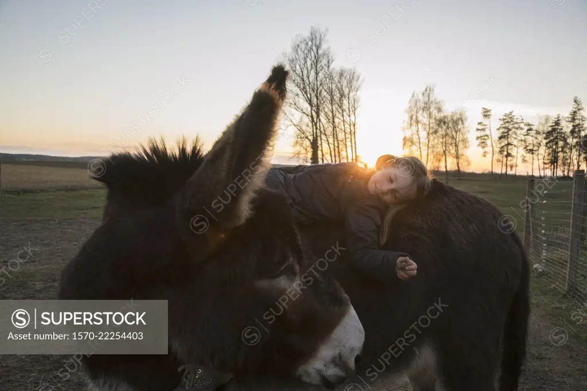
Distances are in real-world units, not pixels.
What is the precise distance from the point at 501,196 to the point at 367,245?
102 feet

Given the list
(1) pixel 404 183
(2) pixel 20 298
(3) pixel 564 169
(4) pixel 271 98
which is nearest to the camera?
(4) pixel 271 98

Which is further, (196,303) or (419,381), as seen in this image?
(419,381)

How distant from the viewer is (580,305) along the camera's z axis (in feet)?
24.3

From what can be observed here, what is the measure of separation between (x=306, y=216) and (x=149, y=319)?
1.27 meters

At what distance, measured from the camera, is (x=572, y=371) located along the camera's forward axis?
17.4 feet

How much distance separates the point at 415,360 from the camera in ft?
9.44

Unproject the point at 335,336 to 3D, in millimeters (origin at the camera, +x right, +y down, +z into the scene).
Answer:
(238, 805, 2125)

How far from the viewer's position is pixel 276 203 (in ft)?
7.28

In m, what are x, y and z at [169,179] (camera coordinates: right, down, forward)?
(-0.82, -0.11, 2.48)

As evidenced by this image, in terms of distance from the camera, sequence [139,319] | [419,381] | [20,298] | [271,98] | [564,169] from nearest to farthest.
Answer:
[271,98] → [139,319] → [419,381] → [20,298] → [564,169]

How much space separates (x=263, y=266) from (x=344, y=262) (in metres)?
0.84

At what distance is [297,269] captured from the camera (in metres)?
2.23

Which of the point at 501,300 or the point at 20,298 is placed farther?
the point at 20,298

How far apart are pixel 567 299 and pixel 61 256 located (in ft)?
40.0

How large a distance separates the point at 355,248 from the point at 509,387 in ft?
6.32

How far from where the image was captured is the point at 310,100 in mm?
19359

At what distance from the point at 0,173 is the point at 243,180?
19522 millimetres

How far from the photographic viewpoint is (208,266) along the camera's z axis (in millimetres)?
2207

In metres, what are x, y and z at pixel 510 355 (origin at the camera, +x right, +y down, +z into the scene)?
(1.85, 1.36, 3.17)

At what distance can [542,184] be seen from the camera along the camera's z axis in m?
11.1

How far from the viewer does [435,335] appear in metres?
2.86

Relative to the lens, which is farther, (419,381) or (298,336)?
(419,381)
